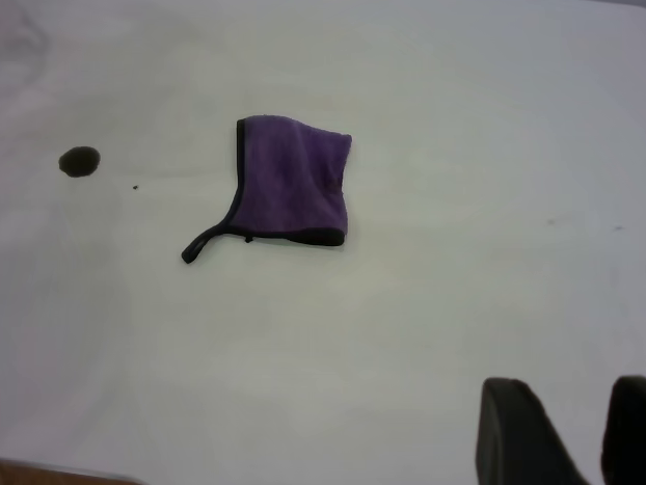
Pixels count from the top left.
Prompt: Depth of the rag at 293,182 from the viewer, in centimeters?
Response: 56.9 centimeters

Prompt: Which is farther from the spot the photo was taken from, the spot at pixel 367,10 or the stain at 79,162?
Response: the spot at pixel 367,10

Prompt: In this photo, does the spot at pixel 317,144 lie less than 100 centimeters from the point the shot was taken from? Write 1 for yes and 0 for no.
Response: 1

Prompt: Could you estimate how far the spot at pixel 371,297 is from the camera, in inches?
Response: 20.5 inches

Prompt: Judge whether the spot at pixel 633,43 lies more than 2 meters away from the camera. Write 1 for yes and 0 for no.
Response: 0

